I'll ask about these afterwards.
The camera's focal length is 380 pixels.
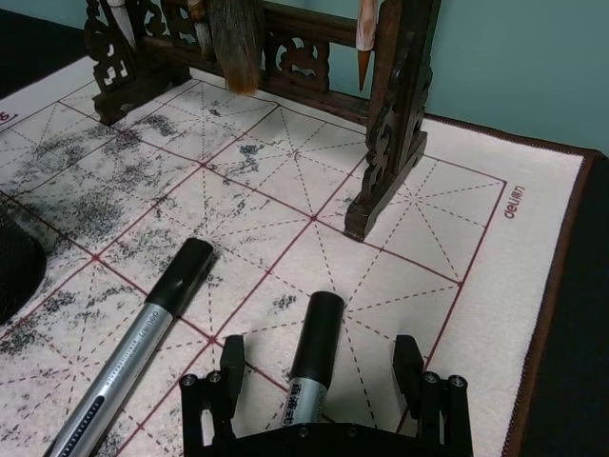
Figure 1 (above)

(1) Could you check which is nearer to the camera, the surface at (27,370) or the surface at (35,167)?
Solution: The surface at (27,370), I think.
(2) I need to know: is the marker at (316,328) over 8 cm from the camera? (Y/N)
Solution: Y
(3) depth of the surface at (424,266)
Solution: That's 22 cm.
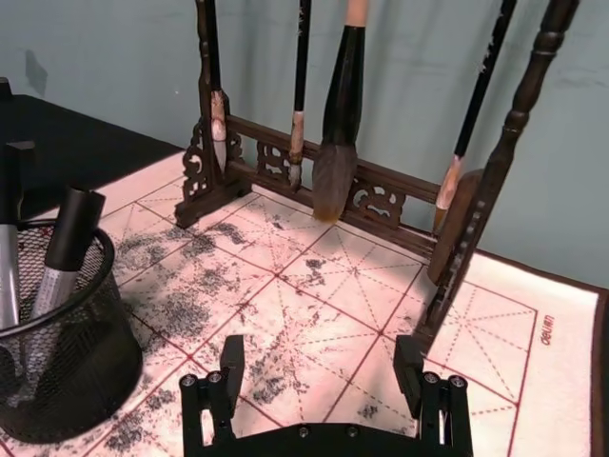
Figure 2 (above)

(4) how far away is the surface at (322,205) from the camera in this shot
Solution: Close to 29 cm.
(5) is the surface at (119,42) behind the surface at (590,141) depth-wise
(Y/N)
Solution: Y
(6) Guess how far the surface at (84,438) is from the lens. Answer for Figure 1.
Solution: Estimated at 16 cm.
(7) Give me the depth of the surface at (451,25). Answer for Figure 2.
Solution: The surface at (451,25) sits about 31 cm away.
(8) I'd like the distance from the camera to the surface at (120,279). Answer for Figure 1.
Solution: The surface at (120,279) sits about 22 cm away.
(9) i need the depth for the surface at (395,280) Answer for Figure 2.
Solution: Roughly 33 cm.
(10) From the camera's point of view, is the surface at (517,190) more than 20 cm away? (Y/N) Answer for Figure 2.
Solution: Y
